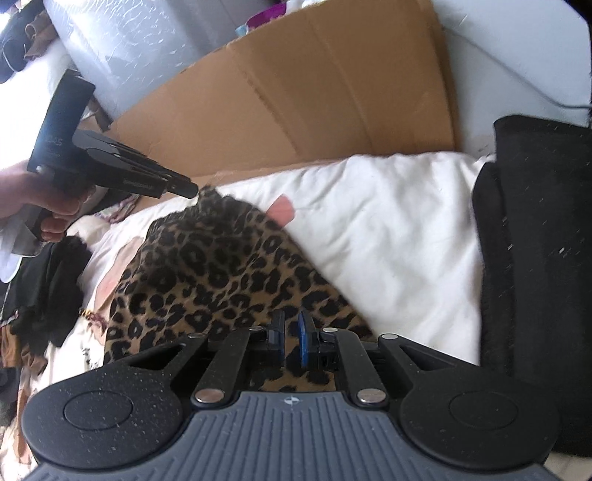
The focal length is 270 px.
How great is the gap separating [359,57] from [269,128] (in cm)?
18.6

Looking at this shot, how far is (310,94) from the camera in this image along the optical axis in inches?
11.78

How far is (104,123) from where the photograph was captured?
57.7 cm

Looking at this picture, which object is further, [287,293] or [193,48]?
[193,48]

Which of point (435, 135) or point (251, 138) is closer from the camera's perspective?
point (435, 135)

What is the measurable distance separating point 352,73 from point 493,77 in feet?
0.541

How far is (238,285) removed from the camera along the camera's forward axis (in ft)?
0.850

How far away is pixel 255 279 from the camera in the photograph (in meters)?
0.251

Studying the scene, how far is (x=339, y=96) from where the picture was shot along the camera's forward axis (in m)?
0.287

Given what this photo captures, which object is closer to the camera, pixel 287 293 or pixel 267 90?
pixel 287 293

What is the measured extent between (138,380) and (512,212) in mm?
245

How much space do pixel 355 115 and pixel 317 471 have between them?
34.5 centimetres

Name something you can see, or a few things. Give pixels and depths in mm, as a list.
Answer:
- duvet (389, 229): 237 mm
- garment (221, 278): 277 mm

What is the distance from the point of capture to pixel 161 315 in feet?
0.844

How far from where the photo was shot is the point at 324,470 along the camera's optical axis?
0.035 m

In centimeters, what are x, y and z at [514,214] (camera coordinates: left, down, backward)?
(-17.4, -2.8, -16.0)

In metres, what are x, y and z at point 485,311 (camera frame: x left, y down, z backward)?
(-0.133, 0.042, -0.149)

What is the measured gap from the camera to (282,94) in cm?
31.3
